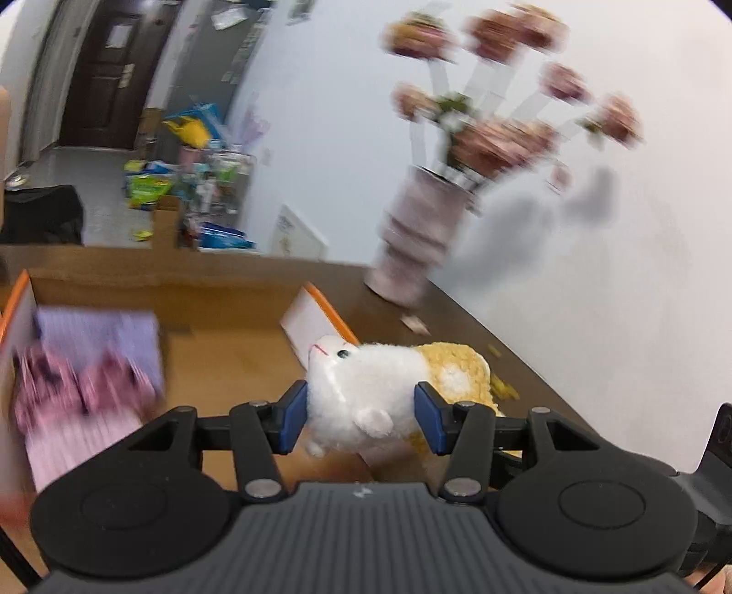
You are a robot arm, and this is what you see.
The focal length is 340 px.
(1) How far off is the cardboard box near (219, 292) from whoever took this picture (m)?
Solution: 0.330 m
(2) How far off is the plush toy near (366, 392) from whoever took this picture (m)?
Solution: 0.146 m
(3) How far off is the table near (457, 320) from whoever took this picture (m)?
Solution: 0.676 m
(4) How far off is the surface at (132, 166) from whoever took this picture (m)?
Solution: 2.289 m
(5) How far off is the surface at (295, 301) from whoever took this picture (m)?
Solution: 0.390 m
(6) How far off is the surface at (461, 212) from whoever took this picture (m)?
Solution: 0.543 m
